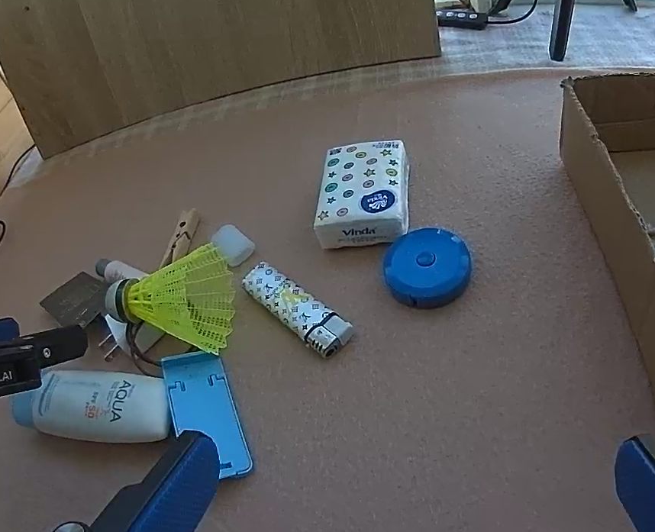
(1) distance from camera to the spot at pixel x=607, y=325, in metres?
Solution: 0.213 metres
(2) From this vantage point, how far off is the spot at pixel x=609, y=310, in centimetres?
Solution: 21.7 centimetres
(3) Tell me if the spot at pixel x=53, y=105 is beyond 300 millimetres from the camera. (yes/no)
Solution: Yes
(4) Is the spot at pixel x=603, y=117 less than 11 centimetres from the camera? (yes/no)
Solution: No
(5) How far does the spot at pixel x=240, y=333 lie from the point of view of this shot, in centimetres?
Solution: 28.2 centimetres
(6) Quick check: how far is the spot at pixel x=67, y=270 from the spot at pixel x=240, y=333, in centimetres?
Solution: 22.2 centimetres
